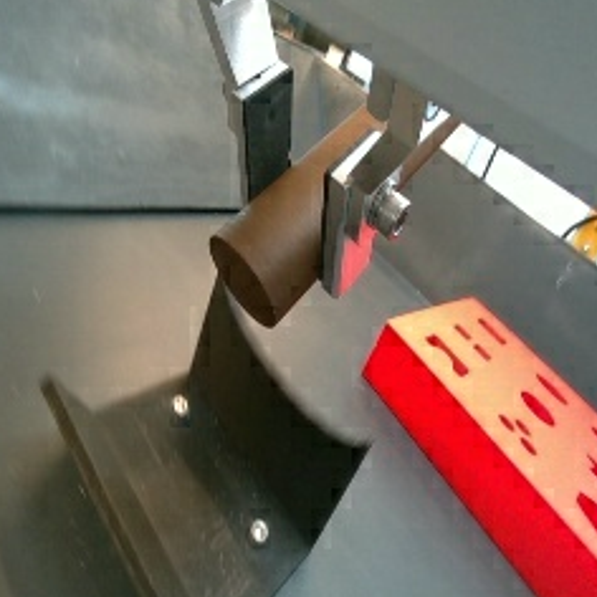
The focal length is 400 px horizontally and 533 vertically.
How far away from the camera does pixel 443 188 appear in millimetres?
587

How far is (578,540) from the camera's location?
0.276 meters

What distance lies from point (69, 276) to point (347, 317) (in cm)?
27.8

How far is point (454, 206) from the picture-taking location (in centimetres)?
58.1

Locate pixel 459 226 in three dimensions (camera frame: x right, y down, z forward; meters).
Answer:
(0.231, -0.078, 0.577)

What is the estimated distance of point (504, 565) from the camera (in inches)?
11.83

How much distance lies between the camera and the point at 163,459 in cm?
21.9

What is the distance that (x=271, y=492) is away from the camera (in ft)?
0.777

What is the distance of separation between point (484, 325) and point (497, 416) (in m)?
0.165

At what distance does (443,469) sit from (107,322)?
283 mm

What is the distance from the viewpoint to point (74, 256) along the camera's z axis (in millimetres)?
306

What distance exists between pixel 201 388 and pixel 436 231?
43.9 centimetres

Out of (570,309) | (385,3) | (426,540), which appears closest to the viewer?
(385,3)

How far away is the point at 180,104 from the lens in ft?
1.443

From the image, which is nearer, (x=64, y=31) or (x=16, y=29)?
(x=16, y=29)

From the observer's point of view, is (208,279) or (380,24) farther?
(208,279)

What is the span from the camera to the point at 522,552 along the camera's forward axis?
0.299 meters

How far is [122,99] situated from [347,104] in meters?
0.391

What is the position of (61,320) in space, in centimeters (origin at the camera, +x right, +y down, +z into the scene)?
(-16.0, 1.1, 25.9)

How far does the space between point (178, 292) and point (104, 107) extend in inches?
6.23

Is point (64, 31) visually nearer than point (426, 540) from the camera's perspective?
No

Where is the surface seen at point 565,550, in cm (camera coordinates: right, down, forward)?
(18.7, 13.3, 28.0)

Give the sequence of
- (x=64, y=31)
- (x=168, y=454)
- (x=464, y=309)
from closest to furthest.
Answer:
(x=168, y=454) → (x=64, y=31) → (x=464, y=309)
